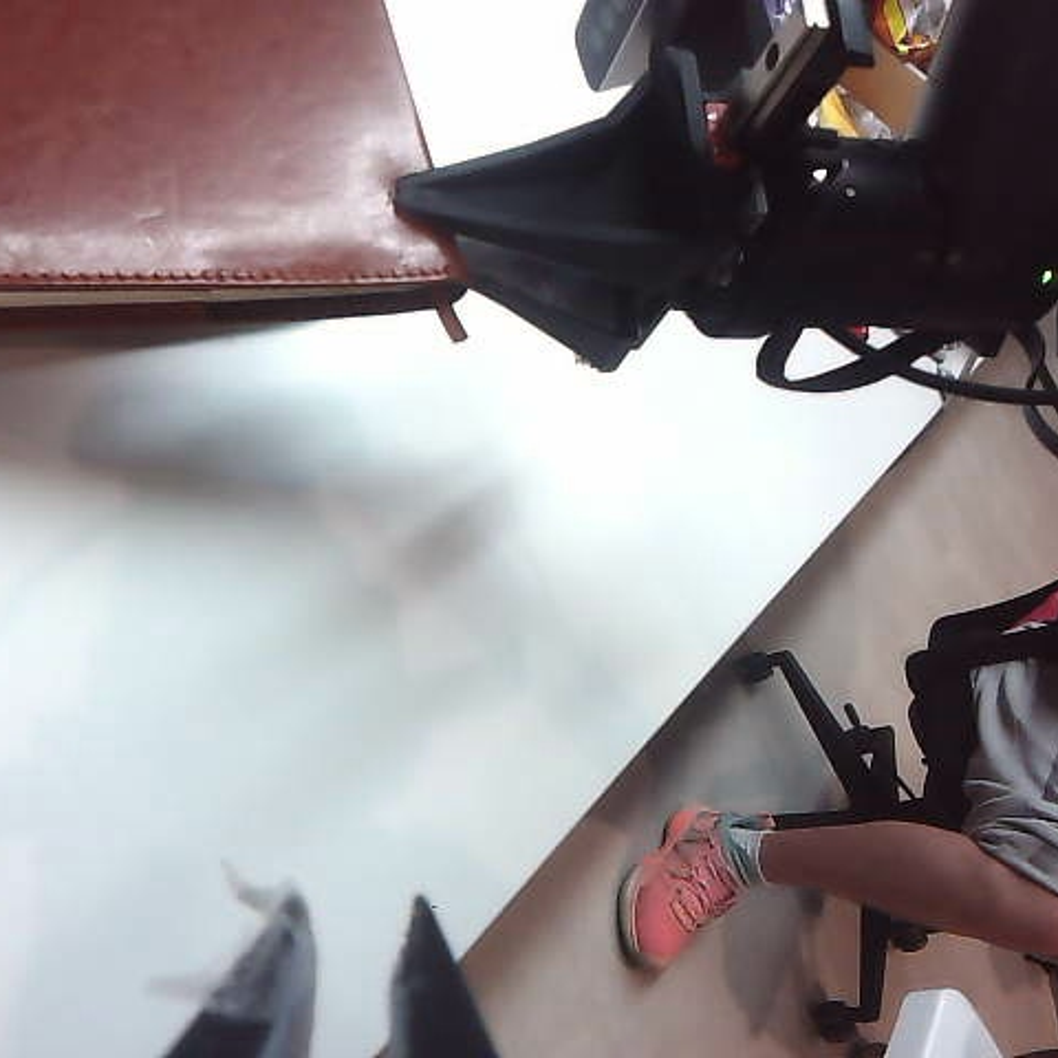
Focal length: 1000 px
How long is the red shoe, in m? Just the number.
0.22

